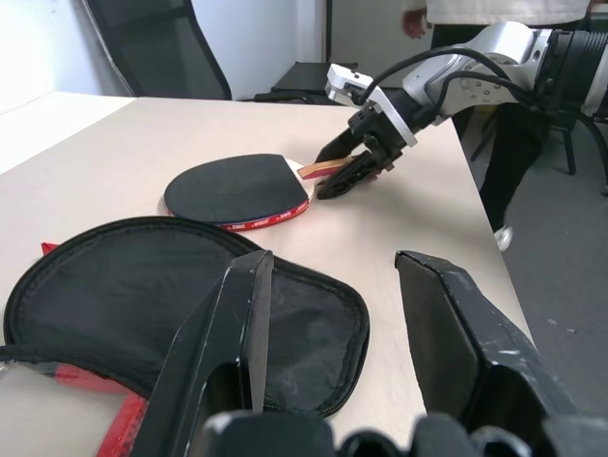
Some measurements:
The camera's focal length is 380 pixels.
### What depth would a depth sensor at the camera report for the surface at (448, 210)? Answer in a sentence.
The surface at (448, 210) appears at a camera distance of 39.3 centimeters.

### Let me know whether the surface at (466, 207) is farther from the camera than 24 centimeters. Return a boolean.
True

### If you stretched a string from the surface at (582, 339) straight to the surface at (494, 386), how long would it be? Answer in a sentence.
The Euclidean distance from the surface at (582, 339) to the surface at (494, 386) measures 130.3 centimeters.

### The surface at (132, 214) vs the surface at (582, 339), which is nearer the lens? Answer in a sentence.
Comparing how far the surface at (132, 214) and the surface at (582, 339) are from the camera, the nearer is the surface at (132, 214).

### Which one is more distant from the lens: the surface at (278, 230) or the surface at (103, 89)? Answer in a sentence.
Of the surface at (278, 230) and the surface at (103, 89), the one farther from the camera is the surface at (103, 89).

